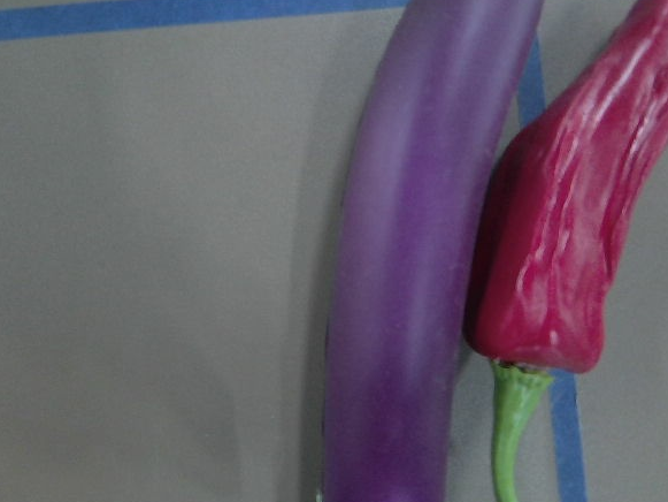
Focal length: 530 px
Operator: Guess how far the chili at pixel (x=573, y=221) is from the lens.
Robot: Close to 0.145 m.
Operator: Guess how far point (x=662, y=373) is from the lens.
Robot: Close to 0.185 m.
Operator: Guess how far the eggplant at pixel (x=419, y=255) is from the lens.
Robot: Close to 0.142 m.
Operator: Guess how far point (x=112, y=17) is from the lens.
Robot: Close to 0.175 m.
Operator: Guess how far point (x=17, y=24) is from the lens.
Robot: Close to 0.174 m.
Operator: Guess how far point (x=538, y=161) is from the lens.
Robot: Close to 0.150 m.
